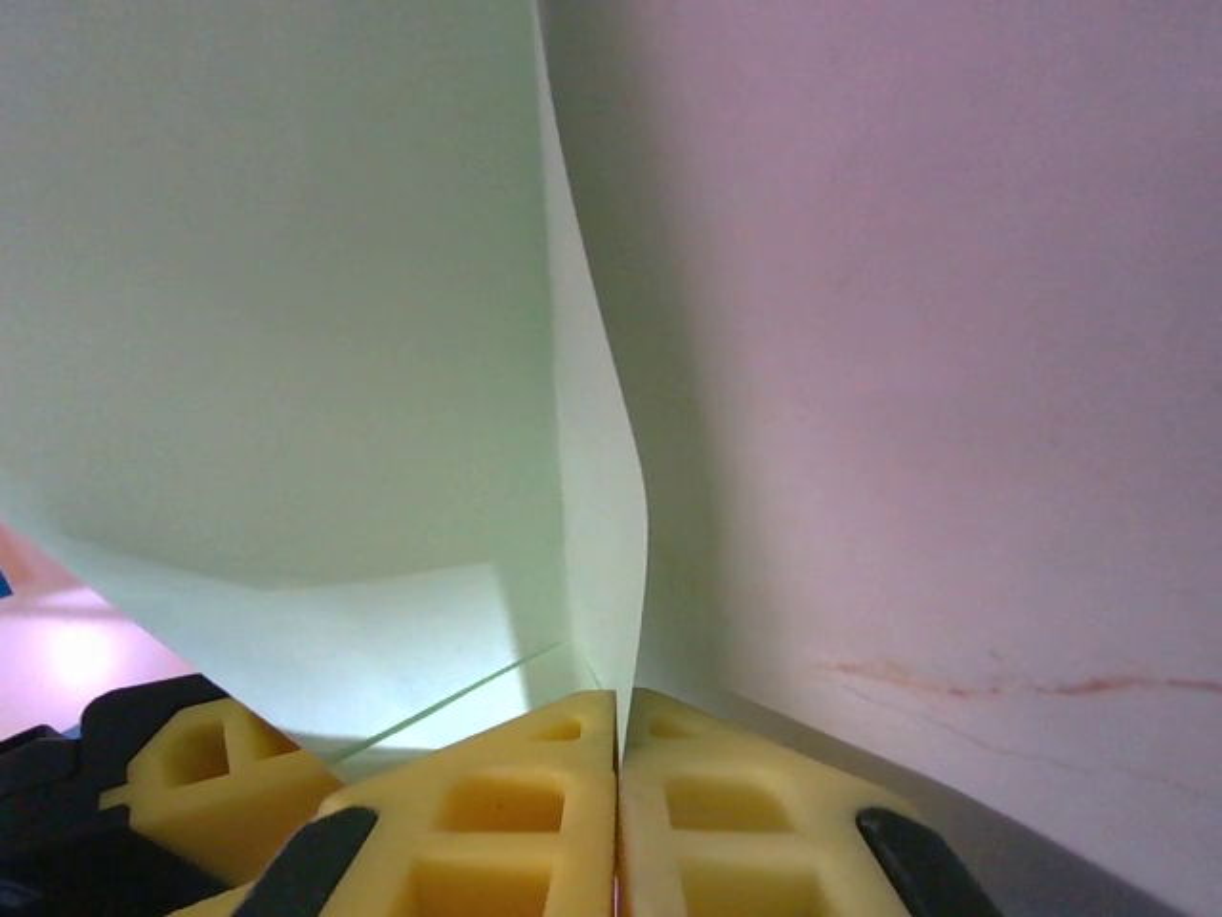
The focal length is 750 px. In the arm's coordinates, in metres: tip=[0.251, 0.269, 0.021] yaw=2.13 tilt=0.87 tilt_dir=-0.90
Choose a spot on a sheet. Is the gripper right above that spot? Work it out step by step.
Sheet: pixel (287, 344)
Spot straight below the gripper: (679, 683)
Offset right in the picture ≈ -0.047 m
Offset up in the picture ≈ 0.040 m
Picture right, in the arm's axes = (cos(yaw), sin(yaw)) = (cos(2.13), sin(2.13)) = (-0.531, 0.848)
Picture up, in the arm's axes = (-sin(yaw), cos(yaw)) = (-0.848, -0.531)
Move = offset right * picture right + offset up * picture up = -0.047 * (-0.531, 0.848) + 0.040 * (-0.848, -0.531) = (-0.009, -0.061) m
Target = tip + move = (0.251, 0.269) + (-0.009, -0.061) = (0.242, 0.208) m
Distance to move = sqrt((-0.009)^2 + (-0.061)^2) = 0.062 m
Lined up (within 0.02 m)? 0.062 >= 0.02, so no
